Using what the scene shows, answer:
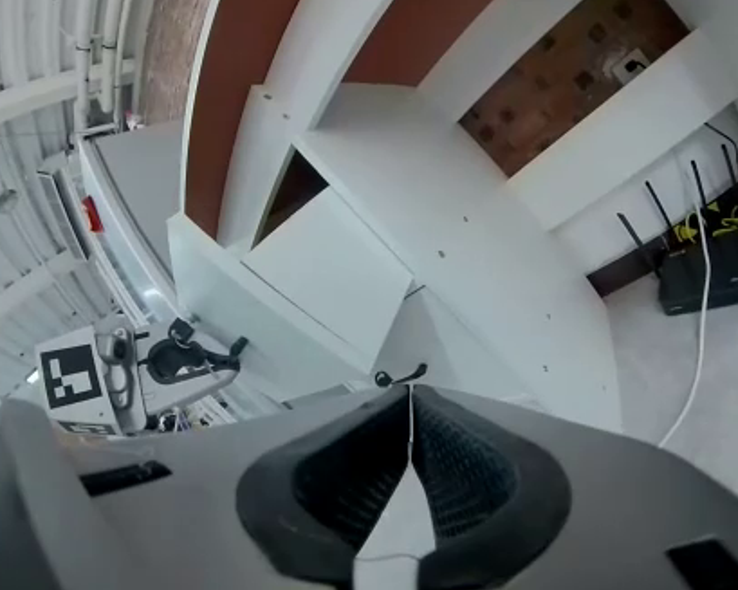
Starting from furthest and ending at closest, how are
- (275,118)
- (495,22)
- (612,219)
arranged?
(612,219) → (495,22) → (275,118)

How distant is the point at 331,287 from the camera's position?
21.7 centimetres

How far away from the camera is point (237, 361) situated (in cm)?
29.0

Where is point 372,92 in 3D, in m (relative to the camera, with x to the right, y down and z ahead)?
(-0.003, -0.309, 0.351)

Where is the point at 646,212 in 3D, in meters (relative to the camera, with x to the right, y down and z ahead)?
(0.614, -0.164, 0.401)

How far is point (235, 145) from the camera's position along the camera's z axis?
28.6cm

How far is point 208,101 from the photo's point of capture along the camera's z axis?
0.205 meters

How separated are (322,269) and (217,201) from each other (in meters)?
0.262

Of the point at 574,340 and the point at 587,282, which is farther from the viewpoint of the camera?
the point at 587,282

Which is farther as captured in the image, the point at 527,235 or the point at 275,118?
the point at 527,235

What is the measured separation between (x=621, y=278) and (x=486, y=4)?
2.332 ft

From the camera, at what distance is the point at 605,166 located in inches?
14.37

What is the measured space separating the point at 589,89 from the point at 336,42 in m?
0.596

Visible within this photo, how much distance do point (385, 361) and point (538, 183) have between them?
0.464m

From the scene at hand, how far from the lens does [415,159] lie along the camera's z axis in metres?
0.328

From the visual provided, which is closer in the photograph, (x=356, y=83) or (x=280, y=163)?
(x=280, y=163)

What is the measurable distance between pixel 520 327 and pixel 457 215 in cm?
16.0

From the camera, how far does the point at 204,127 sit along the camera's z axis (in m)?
0.231

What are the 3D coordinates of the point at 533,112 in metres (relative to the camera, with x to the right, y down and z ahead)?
(0.374, -0.417, 0.469)

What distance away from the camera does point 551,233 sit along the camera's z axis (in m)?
0.526

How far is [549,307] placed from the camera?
358 mm

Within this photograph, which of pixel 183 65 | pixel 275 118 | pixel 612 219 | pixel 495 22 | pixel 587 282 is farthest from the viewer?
pixel 183 65

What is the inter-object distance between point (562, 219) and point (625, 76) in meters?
0.366
